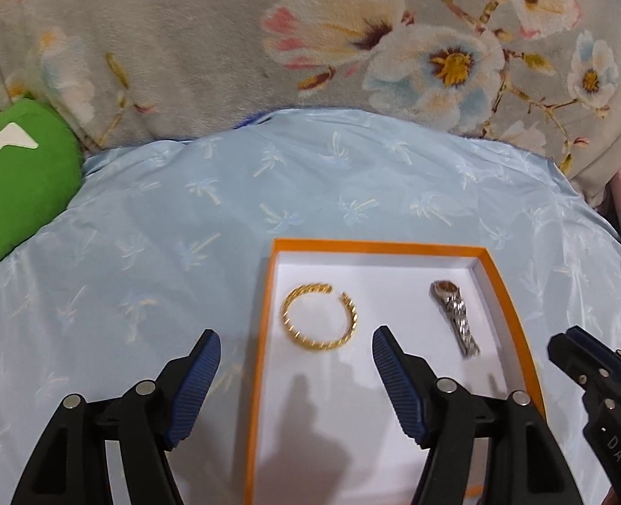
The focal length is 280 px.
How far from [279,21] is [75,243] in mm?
368

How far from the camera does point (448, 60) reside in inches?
10.89

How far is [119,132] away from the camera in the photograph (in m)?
0.35

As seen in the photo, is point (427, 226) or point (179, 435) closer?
point (179, 435)

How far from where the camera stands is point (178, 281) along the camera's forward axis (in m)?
0.23

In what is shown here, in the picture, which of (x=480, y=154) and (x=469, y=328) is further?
(x=480, y=154)

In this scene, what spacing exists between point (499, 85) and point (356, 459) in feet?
1.61

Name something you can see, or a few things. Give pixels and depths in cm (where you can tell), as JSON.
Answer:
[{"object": "orange box", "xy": [400, 409], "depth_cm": 7.9}, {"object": "silver watch", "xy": [457, 315], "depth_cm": 20.5}, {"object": "green plush cushion", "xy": [2, 191]}, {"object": "blue cloth", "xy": [114, 258], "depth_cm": 23.7}, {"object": "gold open bangle", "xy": [319, 316]}, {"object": "grey floral blanket", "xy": [295, 46], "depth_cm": 28.4}]

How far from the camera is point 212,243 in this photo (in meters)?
0.26

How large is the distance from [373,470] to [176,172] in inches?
14.57

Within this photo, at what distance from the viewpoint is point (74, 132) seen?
0.32 m

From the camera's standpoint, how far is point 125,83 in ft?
0.92

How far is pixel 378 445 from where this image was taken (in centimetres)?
14.5

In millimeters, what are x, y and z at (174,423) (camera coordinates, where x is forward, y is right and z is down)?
(61, -38, 49)

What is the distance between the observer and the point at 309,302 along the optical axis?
0.22 meters

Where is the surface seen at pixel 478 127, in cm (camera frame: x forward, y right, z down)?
(37.2, 28.8, -21.2)

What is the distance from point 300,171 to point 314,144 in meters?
0.04

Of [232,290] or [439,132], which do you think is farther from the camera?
[439,132]
